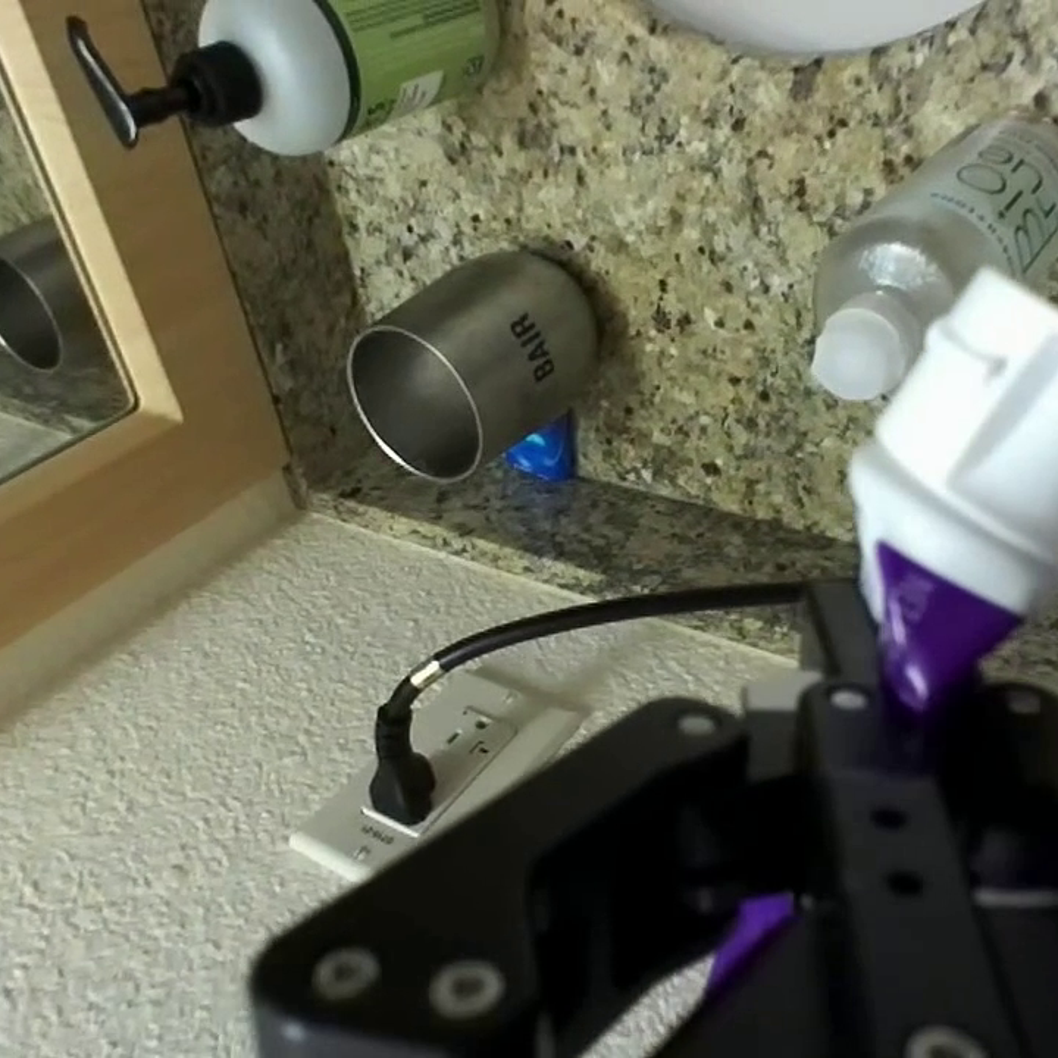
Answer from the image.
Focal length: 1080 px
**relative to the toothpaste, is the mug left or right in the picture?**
left

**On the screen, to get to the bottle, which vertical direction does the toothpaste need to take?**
up

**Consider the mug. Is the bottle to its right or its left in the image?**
right

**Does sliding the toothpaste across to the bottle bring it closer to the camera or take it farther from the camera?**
farther

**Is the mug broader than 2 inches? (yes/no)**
Yes

